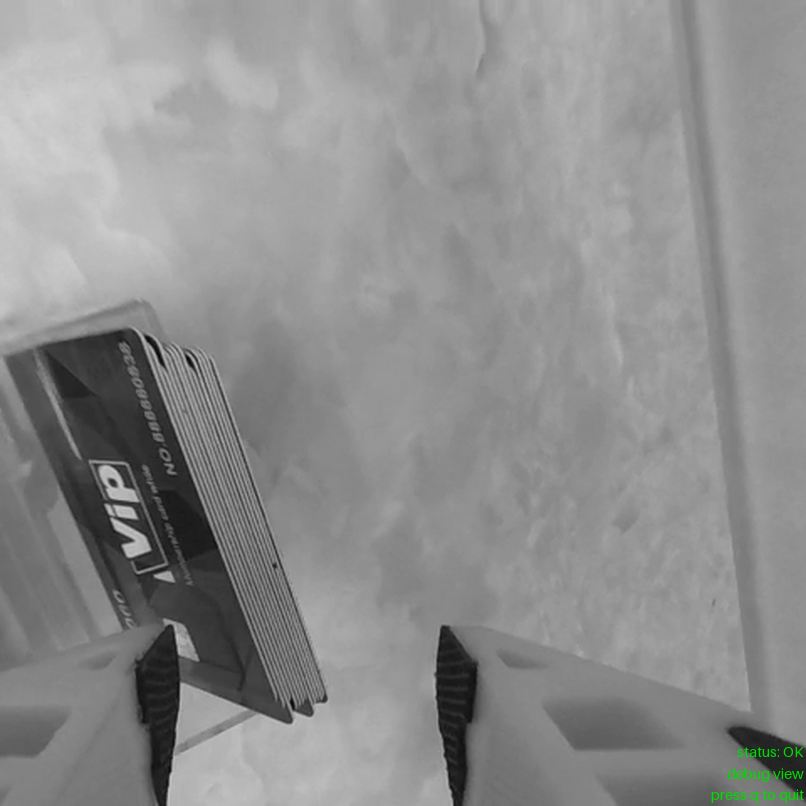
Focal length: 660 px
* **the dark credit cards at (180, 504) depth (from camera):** 131 millimetres.
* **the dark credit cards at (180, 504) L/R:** Left.
